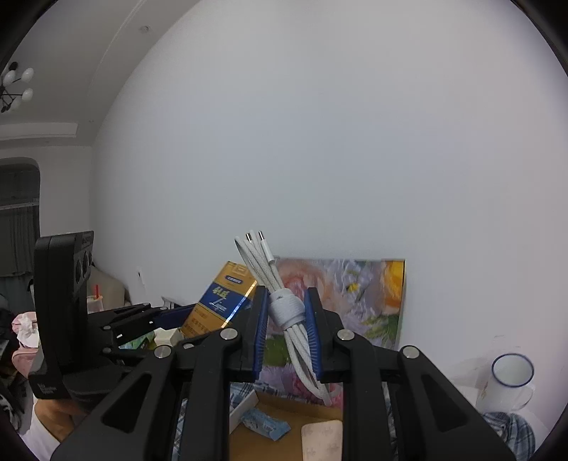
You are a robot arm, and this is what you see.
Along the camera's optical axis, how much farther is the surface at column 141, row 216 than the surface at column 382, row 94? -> 45.1 cm
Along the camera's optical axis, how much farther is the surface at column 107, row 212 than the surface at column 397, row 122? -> 67.8 cm
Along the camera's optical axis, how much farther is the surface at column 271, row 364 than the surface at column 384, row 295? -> 9.5 cm
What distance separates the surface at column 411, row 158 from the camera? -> 31.7 cm
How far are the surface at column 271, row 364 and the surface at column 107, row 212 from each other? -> 125.6 cm
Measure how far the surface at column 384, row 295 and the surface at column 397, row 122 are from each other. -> 30.4 cm
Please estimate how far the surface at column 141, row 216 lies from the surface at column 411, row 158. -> 92.6 cm
